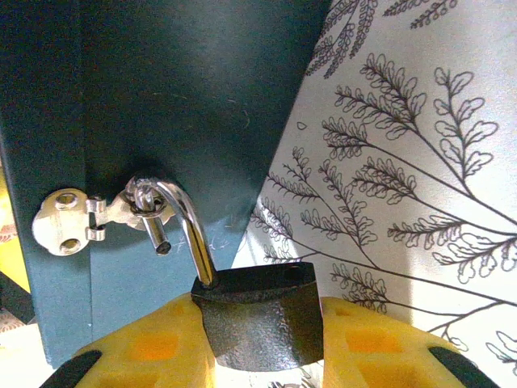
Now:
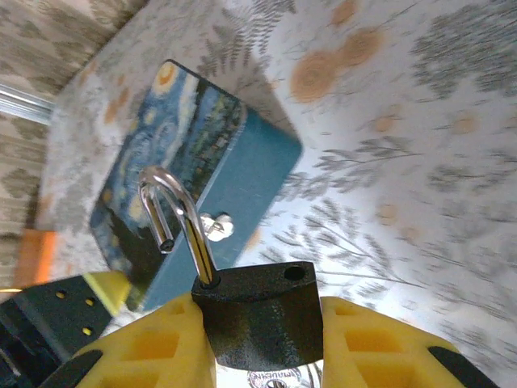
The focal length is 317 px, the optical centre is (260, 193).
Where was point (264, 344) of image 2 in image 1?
moved
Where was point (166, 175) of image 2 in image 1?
moved
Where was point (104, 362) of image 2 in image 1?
on the gripper
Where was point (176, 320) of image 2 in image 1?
on the gripper
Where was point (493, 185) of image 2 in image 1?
out of view
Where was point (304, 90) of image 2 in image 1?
out of view
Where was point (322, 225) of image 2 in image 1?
[367, 143]
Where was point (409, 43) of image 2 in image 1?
out of view
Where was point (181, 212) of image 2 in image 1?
moved
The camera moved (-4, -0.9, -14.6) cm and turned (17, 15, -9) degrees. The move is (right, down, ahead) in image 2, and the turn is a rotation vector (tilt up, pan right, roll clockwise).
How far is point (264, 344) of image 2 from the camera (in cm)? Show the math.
In image 1: it moved, so can't triangulate
Estimated depth ~ 8.0 cm
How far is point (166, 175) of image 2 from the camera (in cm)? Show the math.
In image 1: it moved, so can't triangulate
Estimated depth ~ 8.3 cm
